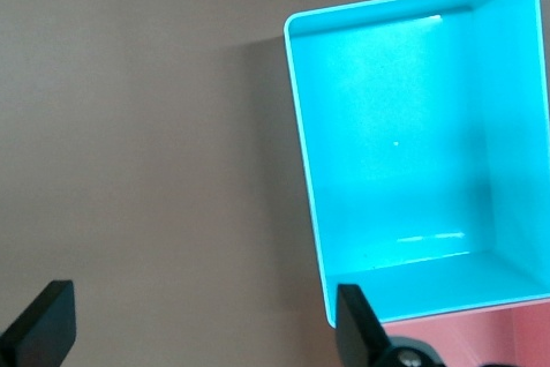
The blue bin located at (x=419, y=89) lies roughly 17 inches from the fingertips.
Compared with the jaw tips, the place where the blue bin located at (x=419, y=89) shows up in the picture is higher.
